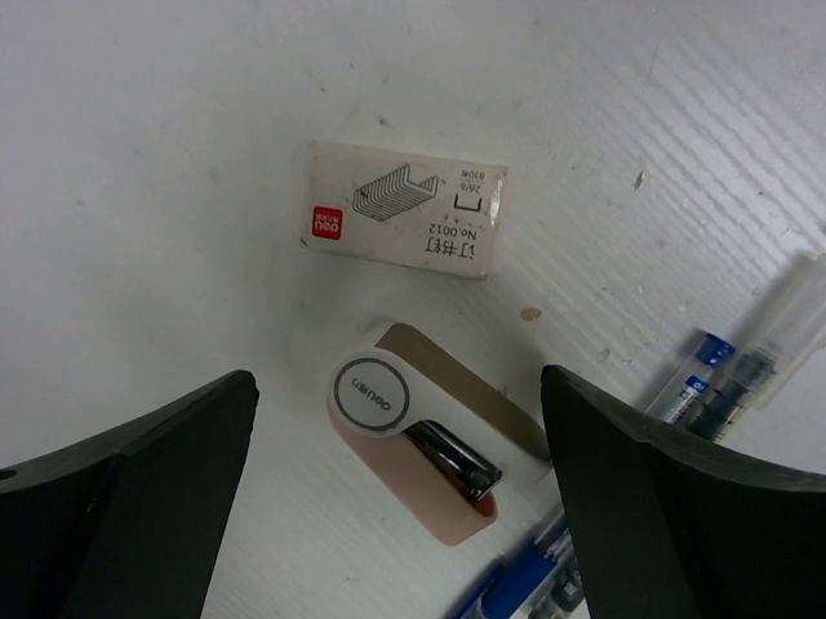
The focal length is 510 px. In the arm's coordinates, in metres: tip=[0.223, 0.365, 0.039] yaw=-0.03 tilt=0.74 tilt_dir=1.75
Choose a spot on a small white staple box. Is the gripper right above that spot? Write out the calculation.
Small white staple box: pixel (417, 212)
Where the gripper would land: (397, 379)
Gap right in the picture ~ 0.008 m
Gap up in the picture ~ 0.047 m
Picture right, in the arm's axes = (cos(yaw), sin(yaw)) = (cos(-0.03), sin(-0.03)) = (1.000, -0.030)
Picture up, in the arm's axes = (-sin(yaw), cos(yaw)) = (0.030, 1.000)
Move = gap right * picture right + gap up * picture up = 0.008 * (1.000, -0.030) + 0.047 * (0.030, 1.000) = (0.009, 0.047) m
Goal = tip + move = (0.223, 0.365) + (0.009, 0.047) = (0.232, 0.412) m
Length of the move = sqrt(0.009**2 + 0.047**2) = 0.048 m
Lined up (within 0.02 m)? 0.048 >= 0.02, so no
